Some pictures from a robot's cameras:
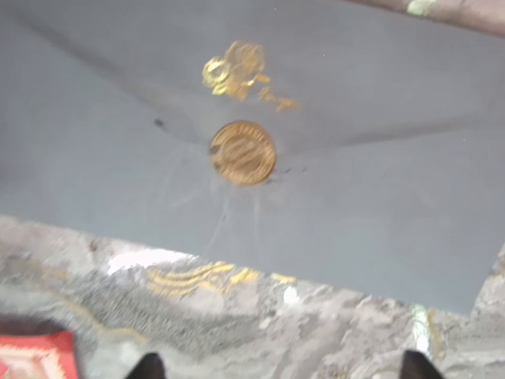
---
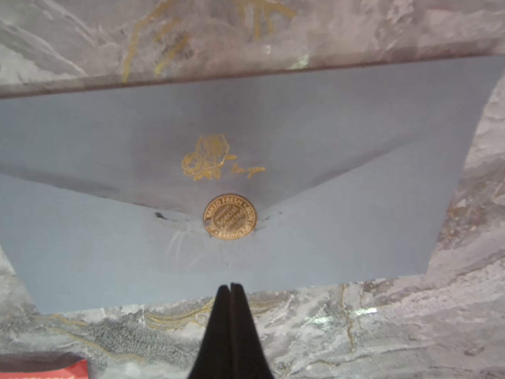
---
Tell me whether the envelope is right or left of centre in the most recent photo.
left
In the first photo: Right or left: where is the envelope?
left
